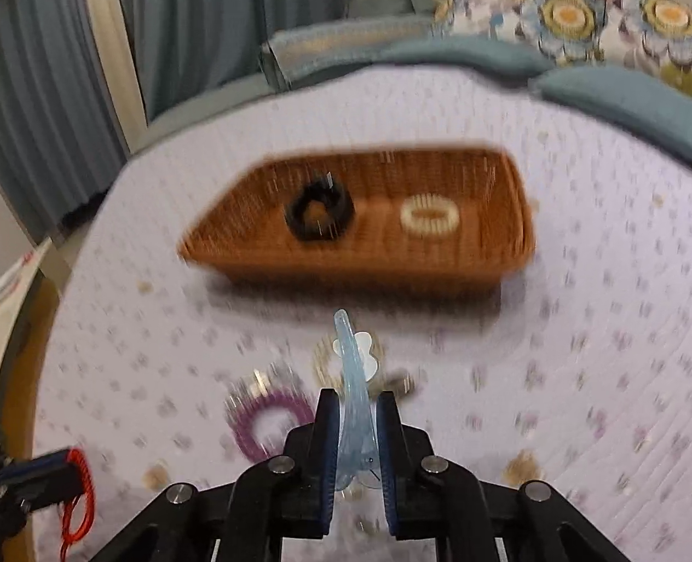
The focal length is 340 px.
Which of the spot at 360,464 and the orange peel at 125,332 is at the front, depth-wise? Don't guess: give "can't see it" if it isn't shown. can't see it
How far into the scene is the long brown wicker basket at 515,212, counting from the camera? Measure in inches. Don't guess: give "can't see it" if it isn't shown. 8.5 in
